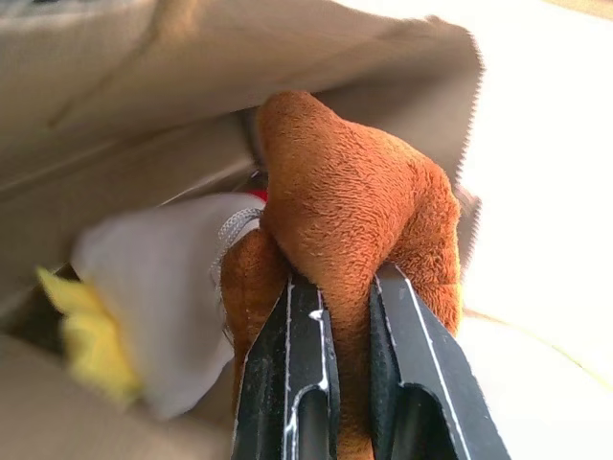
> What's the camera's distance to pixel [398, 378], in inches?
2.4 in.
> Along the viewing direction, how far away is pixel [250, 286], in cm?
9.3 cm.
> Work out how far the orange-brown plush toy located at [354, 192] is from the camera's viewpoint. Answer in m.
0.081 m.
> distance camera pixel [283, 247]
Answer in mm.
86 mm.
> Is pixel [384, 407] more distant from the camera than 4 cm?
Yes.
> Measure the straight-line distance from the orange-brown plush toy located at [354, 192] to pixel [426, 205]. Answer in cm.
2.7 cm.
